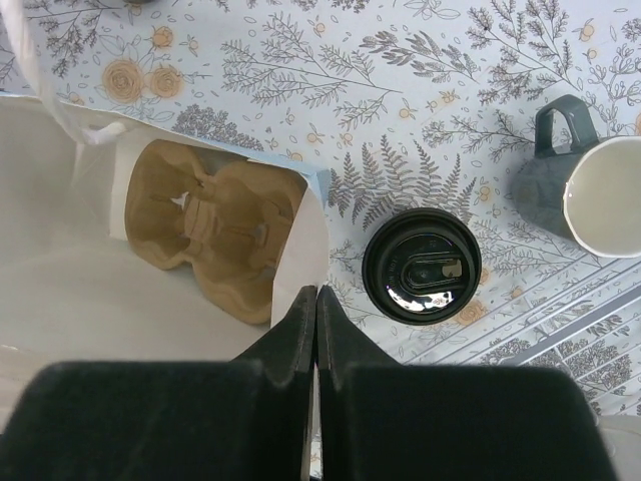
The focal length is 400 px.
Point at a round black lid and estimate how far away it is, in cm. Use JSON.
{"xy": [422, 261], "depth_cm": 28.4}
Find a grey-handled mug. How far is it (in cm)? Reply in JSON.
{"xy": [579, 194], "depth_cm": 26.5}
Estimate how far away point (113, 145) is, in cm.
34.2
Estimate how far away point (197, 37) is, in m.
0.359
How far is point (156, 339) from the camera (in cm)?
24.8
